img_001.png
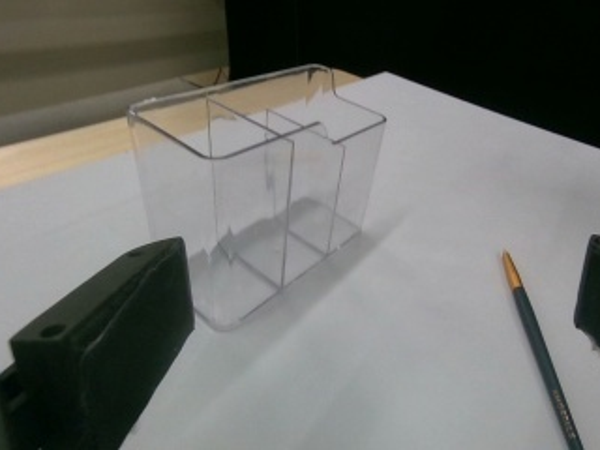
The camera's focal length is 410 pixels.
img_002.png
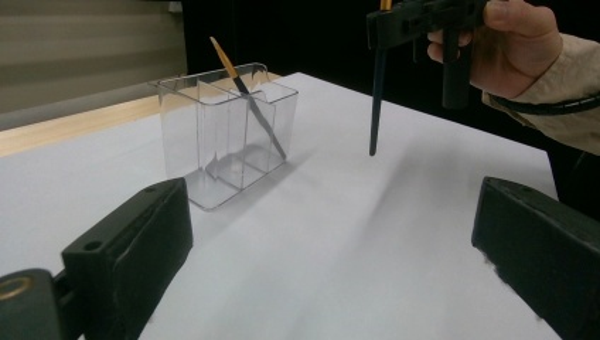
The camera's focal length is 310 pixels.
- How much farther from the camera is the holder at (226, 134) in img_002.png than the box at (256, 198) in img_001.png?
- 7.0cm
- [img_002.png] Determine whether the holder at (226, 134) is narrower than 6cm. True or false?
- false
